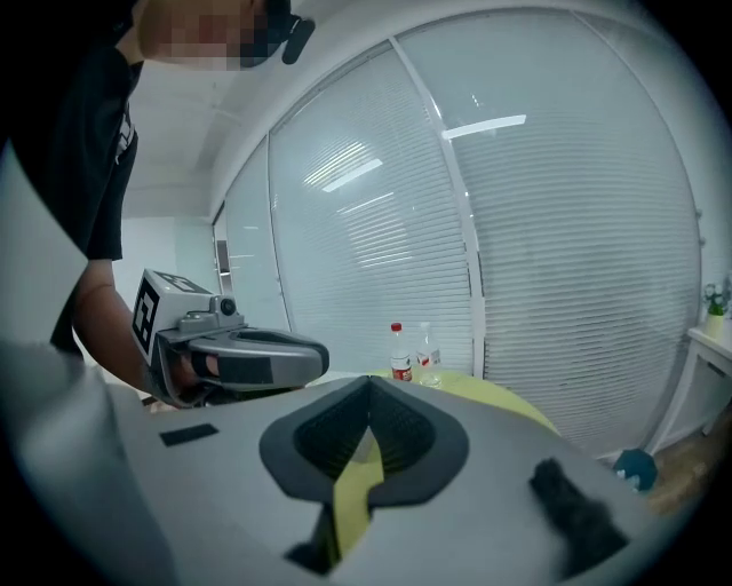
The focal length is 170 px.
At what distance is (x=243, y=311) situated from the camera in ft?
5.379

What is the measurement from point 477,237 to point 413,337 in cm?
44.3

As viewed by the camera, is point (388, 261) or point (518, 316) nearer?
point (518, 316)

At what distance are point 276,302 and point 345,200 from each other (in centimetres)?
88.0

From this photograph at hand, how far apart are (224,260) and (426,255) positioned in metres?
2.997

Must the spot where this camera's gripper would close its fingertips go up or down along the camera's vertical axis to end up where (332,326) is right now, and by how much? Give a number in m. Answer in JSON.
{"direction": "down", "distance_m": 0.141}

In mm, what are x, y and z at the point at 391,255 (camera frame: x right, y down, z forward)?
(96, -144, 668)

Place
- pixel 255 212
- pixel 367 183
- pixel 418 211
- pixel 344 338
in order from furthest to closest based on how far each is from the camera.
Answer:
pixel 255 212 → pixel 344 338 → pixel 367 183 → pixel 418 211

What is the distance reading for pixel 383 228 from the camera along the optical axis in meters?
0.663

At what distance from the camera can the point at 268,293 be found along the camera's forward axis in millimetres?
1229

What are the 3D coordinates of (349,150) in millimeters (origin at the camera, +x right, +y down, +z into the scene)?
(-85, -663, 669)

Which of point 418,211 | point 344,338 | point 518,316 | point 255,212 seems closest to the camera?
point 518,316

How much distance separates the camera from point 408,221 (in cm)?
60.2

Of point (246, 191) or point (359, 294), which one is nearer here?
point (359, 294)

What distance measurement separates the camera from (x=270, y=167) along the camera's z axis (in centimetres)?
102.4

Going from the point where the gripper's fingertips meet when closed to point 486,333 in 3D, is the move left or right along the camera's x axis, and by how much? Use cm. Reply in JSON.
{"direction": "right", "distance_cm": 41.4}

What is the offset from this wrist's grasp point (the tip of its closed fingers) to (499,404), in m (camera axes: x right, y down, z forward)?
(0.373, 0.259, 0.251)

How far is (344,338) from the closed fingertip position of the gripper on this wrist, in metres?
0.834

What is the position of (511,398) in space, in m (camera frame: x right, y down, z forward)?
(0.413, 0.306, 0.359)

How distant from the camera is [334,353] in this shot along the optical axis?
980 millimetres

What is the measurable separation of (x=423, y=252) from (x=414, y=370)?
46.3 centimetres

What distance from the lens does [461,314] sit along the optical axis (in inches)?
22.03

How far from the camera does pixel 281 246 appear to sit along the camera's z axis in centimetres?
105.7

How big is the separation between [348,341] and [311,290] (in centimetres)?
36.2

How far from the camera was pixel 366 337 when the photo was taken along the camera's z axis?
825 millimetres

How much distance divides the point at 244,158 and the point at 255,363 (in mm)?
2090

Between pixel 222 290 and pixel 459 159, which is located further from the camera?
pixel 222 290
